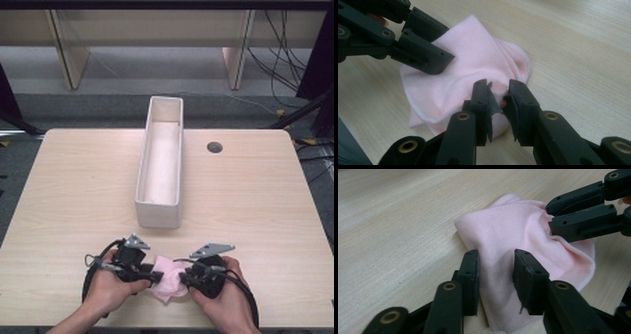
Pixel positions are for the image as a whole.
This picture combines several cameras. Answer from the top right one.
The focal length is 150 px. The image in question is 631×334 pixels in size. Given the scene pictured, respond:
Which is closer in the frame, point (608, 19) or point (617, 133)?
point (617, 133)

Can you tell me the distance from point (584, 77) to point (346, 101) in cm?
22.2

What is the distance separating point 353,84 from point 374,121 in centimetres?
5.5

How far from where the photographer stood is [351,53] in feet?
0.284

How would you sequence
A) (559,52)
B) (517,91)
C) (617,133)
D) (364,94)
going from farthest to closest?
(364,94) > (559,52) > (617,133) > (517,91)

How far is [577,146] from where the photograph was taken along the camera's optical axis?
5.0cm

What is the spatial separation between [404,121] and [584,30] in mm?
175

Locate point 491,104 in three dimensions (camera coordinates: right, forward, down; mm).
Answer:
(4, 80, 11)

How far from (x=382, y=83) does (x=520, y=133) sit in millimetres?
147

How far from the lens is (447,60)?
10.6 cm

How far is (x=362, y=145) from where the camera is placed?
0.441ft

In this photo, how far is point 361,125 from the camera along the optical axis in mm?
142

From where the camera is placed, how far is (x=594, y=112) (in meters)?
0.108

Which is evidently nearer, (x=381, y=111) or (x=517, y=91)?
(x=517, y=91)

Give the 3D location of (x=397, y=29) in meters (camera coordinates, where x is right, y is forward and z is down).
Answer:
(-0.101, 0.176, -0.061)

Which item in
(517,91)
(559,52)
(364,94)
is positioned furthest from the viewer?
(364,94)

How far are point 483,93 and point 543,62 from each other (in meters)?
0.074

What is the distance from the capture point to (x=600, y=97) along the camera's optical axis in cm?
11.1

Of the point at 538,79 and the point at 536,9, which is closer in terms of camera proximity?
the point at 538,79

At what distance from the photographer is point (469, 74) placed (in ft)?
0.350

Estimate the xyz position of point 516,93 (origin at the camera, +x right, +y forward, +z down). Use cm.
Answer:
(1.7, 8.1, 0.6)

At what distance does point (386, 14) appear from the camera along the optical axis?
121 millimetres

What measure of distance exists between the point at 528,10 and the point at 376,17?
0.439 feet
